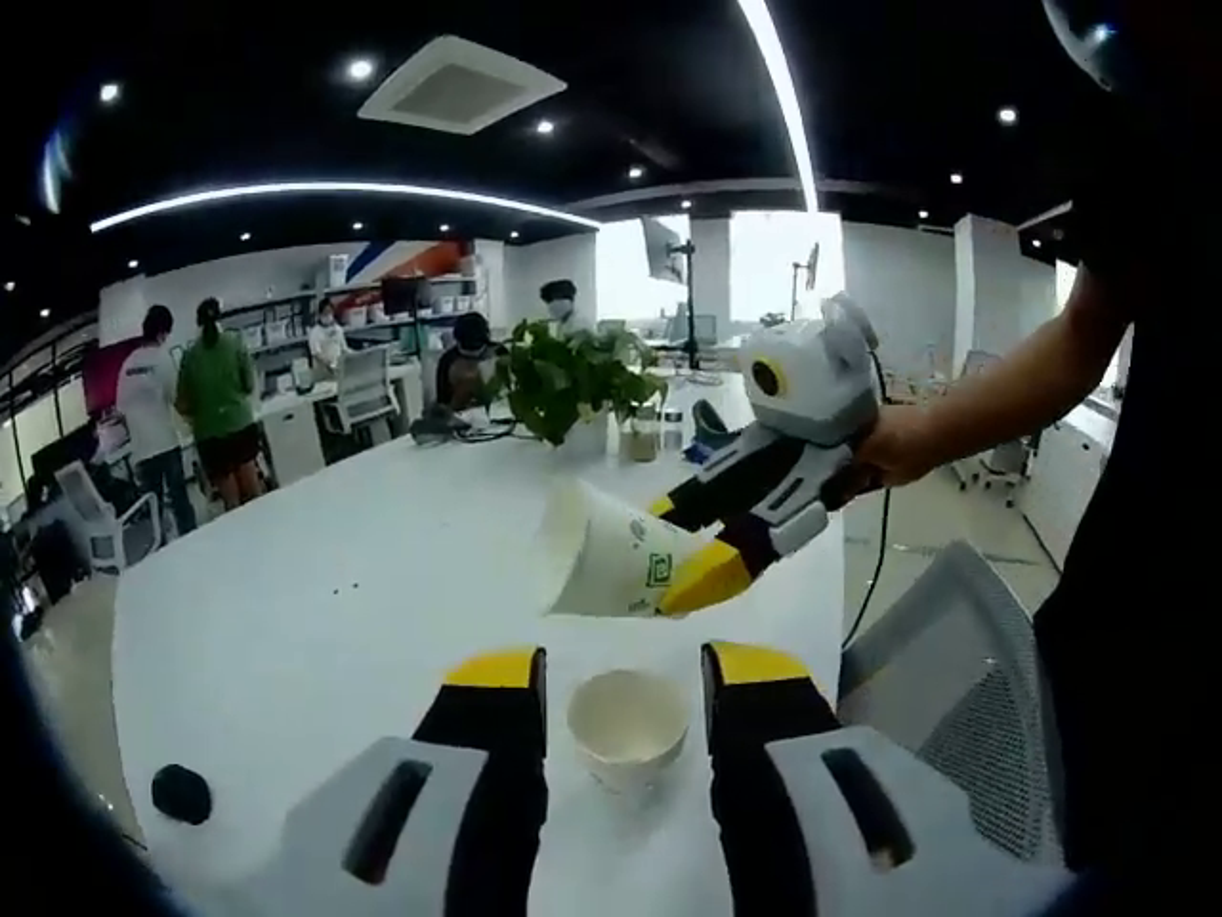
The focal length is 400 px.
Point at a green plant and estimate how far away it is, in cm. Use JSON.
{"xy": [558, 381], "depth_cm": 76.8}
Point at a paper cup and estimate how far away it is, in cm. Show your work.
Location: (608, 554)
Edges: (581, 613), (632, 507)
Span in pixels = sqrt((632 - 581)^2 + (613 - 507)^2) = 118 px
Physical span ≈ 5.8 cm
Distance from the camera = focal length * physical span / span in pixels = 400 * 5.8 / 118 = 19.7 cm
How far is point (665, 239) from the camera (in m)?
2.088
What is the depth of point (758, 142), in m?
3.226
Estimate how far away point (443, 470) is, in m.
0.871
